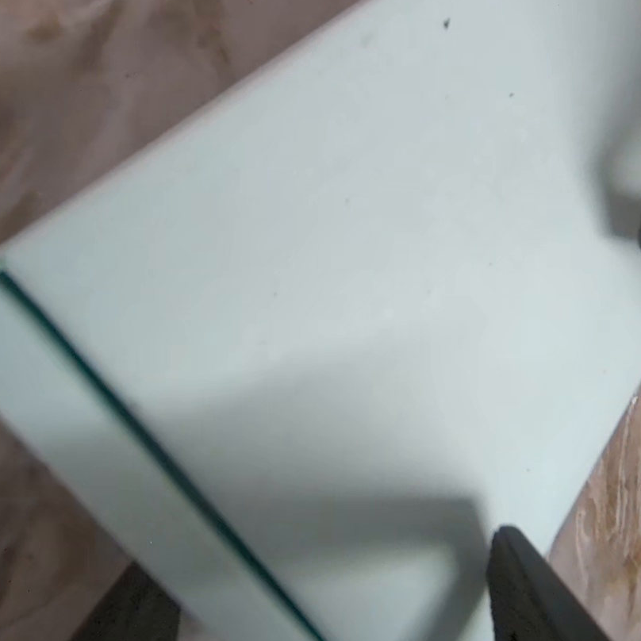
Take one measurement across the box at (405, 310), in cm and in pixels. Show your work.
Actual span ≈ 9.7 cm
Edges: (249, 79), (557, 534)
Apparent span = √((557 - 249)² + (534 - 79)²) = 549 px
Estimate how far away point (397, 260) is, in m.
0.087
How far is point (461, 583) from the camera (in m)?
0.093
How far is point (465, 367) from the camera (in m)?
0.095
